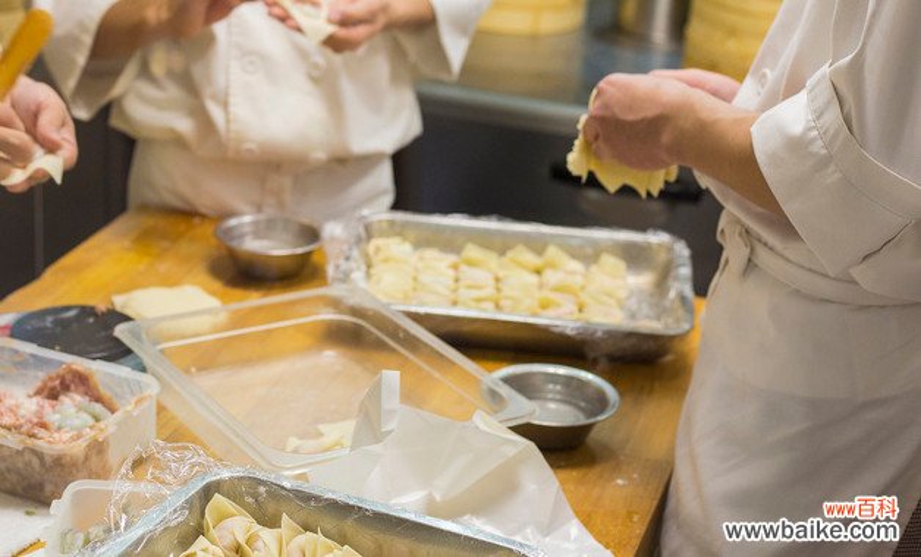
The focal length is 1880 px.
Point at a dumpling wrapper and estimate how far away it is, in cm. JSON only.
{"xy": [615, 169], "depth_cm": 170.2}
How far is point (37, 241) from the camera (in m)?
2.608
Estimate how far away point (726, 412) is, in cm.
156.9
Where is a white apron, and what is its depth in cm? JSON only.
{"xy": [257, 183], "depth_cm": 203.6}
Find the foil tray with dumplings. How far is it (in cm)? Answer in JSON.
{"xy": [536, 332], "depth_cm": 175.4}
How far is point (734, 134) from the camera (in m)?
1.482
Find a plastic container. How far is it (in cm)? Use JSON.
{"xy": [304, 371], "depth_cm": 166.7}
